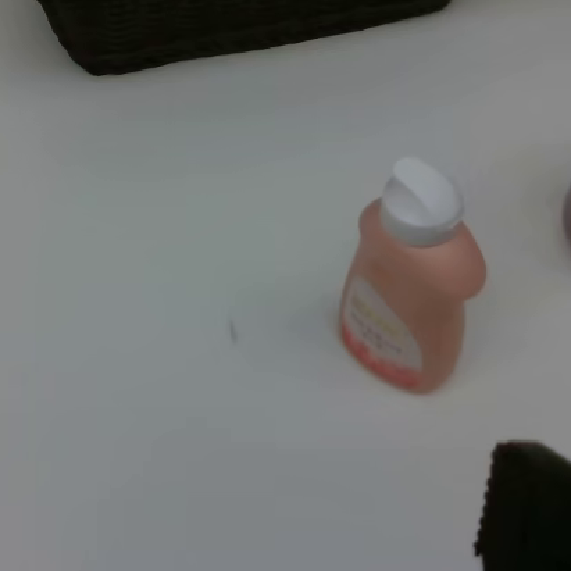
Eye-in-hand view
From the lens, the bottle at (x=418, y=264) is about 12 inches away.
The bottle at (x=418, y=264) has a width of 2 inches.
